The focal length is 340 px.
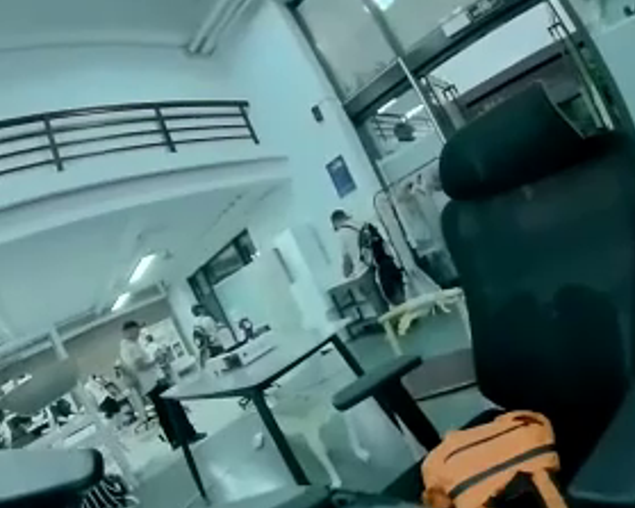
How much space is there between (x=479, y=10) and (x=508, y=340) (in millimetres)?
3517

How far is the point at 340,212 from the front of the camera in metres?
4.210

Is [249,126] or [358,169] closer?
[358,169]

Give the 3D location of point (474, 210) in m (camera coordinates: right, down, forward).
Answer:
(0.380, -0.113, 0.805)

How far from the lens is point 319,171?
4.373m

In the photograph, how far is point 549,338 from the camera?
2.060 feet

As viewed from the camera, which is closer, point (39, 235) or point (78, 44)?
point (39, 235)

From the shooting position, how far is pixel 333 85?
4.303m

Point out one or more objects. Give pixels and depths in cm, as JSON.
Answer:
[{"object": "orange bag", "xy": [499, 474], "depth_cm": 44.1}, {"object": "black office chair", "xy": [563, 251], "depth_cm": 60.1}]

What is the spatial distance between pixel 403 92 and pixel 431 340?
276.0 cm

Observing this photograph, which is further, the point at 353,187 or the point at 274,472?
the point at 353,187

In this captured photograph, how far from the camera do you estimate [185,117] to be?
4181 millimetres

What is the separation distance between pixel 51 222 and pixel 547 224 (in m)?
3.501

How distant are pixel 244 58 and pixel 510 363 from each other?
5.250 meters

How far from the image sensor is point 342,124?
4.086 meters

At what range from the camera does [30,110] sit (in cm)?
299.2

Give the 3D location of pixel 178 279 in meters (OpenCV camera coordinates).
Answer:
(-2.431, 0.392, 5.827)

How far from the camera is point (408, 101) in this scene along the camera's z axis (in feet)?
12.538
